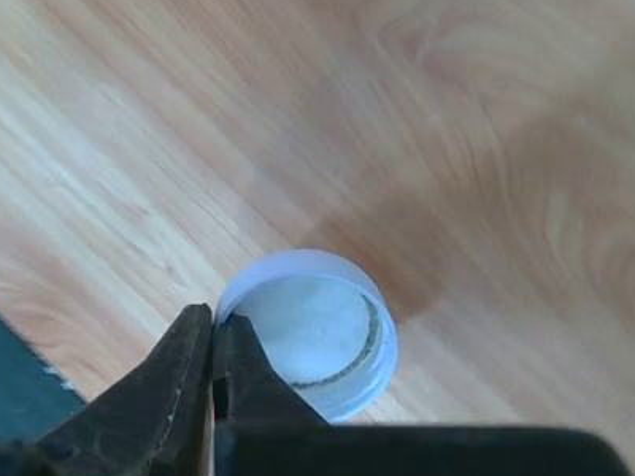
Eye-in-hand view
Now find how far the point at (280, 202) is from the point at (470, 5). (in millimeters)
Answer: about 60 mm
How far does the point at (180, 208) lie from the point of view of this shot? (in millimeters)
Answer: about 174 mm
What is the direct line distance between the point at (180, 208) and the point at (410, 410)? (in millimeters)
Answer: about 76 mm
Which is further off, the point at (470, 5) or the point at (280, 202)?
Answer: the point at (280, 202)
